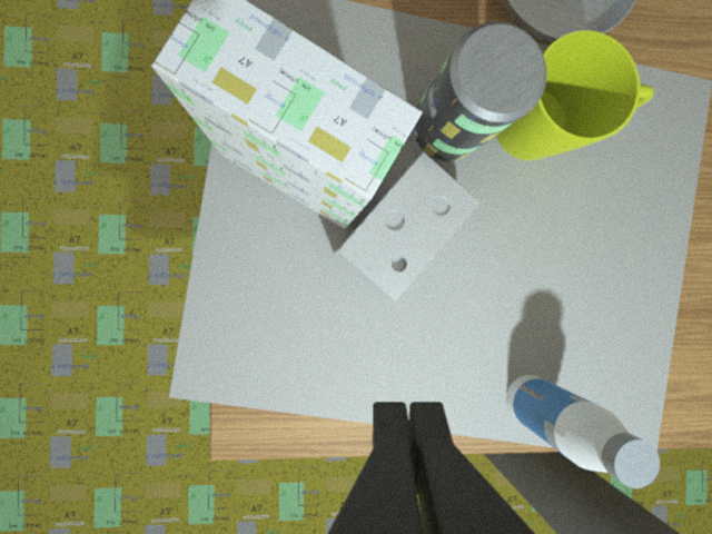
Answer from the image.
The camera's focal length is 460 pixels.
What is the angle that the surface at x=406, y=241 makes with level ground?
0°

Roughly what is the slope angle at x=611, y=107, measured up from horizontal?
87°

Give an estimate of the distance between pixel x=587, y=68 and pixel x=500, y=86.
12.6 centimetres

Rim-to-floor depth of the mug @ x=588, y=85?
8.5 centimetres

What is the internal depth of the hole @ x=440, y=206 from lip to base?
0.3 centimetres

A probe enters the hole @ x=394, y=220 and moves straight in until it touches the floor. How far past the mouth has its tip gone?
0.5 centimetres

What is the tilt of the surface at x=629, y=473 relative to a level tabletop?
0°

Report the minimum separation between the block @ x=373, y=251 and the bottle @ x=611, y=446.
14.1 centimetres

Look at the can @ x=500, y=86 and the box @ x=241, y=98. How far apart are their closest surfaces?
5.0 centimetres

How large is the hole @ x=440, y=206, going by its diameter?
1.5 centimetres

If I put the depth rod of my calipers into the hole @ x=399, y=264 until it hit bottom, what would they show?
1.1 centimetres

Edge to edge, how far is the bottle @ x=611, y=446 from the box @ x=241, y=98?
21.0 centimetres

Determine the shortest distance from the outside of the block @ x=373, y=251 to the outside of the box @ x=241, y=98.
0.7 centimetres

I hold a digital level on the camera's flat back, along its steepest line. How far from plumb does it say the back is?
84°

